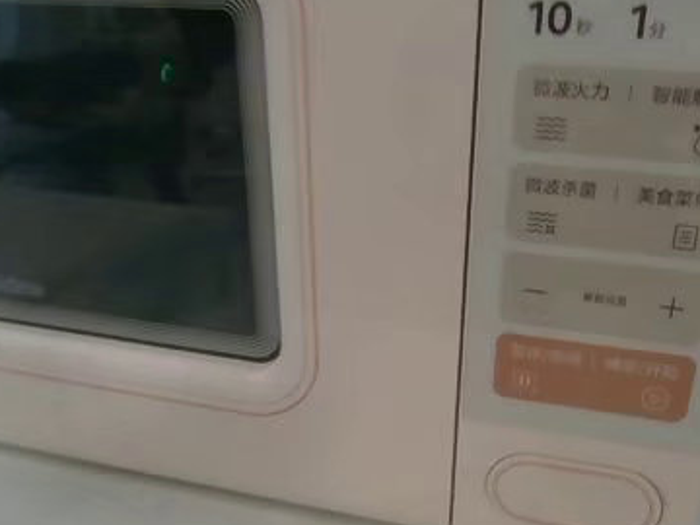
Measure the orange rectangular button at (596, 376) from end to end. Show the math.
Actual span ≈ 5.9 cm
Edges: (495, 361), (691, 391)
Span in pixels = √((691 − 495)² + (391 − 361)²) = 198 px
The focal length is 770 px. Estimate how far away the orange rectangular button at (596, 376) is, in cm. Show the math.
Depth = focal length × actual span ÷ span in pixels = 770 × 5.9 ÷ 198 = 22.9 cm
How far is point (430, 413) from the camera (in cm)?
25.6
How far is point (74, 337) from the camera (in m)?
0.293
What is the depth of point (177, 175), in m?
0.251
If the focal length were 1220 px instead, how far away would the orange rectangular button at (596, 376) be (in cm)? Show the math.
Depth = focal length × actual span ÷ span in pixels = 1220 × 5.9 ÷ 198 = 36.4 cm
